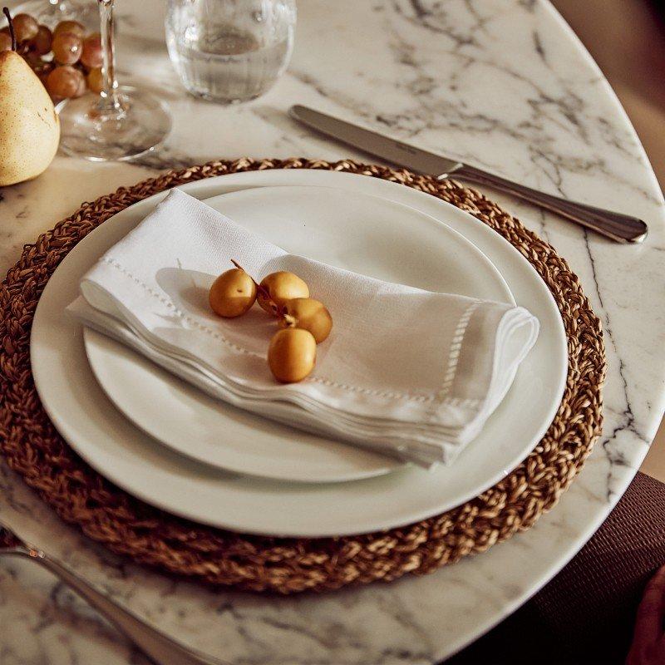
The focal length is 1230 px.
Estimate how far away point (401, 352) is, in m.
0.614
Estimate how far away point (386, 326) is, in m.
0.628
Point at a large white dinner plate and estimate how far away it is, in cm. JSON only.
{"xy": [268, 495], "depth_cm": 56.7}
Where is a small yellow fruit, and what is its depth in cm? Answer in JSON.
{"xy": [307, 317], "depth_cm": 61.6}
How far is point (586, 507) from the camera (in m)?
0.602
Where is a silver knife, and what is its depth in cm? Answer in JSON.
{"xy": [471, 174], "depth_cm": 78.7}
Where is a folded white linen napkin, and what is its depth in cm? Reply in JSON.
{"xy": [357, 369], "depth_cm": 61.1}
